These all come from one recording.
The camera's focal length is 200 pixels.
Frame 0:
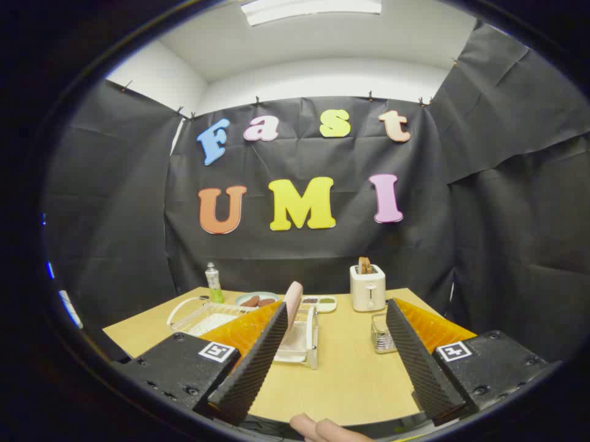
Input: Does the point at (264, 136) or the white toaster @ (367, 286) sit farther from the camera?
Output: point at (264, 136)
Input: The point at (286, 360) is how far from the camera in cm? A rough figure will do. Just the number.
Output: 34
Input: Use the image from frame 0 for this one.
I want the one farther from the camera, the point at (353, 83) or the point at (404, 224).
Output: point at (353, 83)
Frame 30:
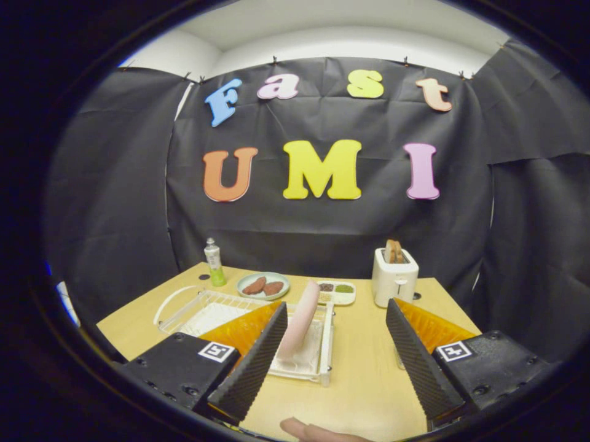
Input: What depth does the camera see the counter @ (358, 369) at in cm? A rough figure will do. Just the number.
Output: 29
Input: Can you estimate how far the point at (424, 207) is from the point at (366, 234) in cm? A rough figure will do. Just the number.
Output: 31
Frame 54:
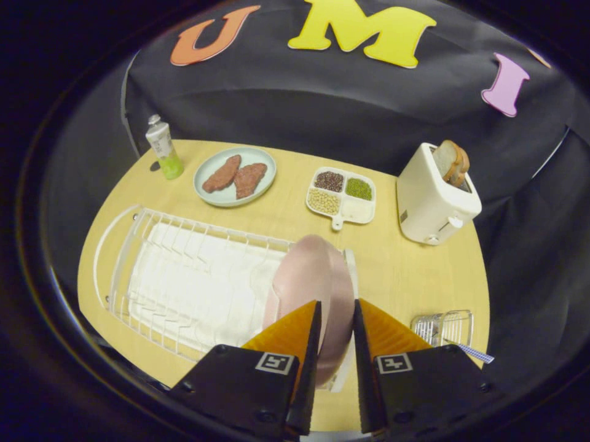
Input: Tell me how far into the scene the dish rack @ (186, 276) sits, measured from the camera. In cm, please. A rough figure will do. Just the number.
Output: 32
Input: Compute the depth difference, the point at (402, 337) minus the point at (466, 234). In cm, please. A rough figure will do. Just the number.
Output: -37
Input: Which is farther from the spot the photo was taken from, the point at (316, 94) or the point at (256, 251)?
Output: point at (316, 94)
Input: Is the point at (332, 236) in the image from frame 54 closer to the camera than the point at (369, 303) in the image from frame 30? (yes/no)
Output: Yes.
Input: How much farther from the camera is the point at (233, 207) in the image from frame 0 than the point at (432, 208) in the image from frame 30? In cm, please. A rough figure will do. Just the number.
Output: 36
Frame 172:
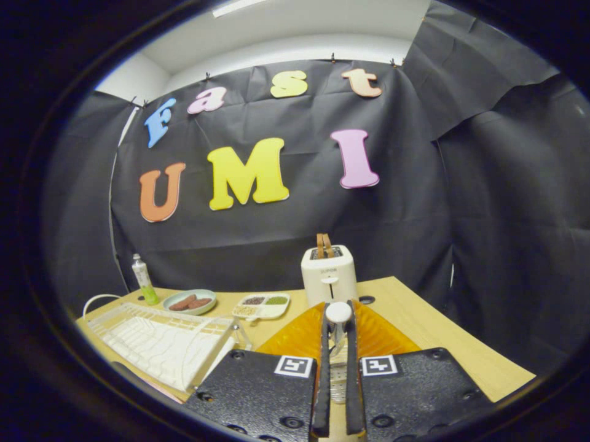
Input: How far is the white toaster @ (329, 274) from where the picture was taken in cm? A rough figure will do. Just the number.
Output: 41
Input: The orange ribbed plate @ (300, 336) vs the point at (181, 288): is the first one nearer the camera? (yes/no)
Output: Yes.
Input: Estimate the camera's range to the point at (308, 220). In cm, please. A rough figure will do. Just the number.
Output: 76
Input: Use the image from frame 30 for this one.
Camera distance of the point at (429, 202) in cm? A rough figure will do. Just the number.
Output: 74
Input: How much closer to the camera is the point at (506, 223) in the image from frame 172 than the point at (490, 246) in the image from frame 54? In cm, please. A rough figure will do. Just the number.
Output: 22
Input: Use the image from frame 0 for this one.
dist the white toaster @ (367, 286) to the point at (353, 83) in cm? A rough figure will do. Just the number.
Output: 156
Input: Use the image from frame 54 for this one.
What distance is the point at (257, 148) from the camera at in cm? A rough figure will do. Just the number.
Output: 54
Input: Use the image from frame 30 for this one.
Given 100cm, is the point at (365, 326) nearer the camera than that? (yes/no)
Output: Yes.
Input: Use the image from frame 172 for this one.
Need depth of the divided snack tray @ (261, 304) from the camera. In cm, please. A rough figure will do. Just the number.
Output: 56
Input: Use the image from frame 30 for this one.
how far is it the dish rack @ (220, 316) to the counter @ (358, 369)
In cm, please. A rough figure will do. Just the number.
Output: 40
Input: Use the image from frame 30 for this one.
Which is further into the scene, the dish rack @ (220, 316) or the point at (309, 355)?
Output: dish rack @ (220, 316)
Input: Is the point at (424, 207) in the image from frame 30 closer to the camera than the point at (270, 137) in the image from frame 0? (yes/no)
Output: Yes.
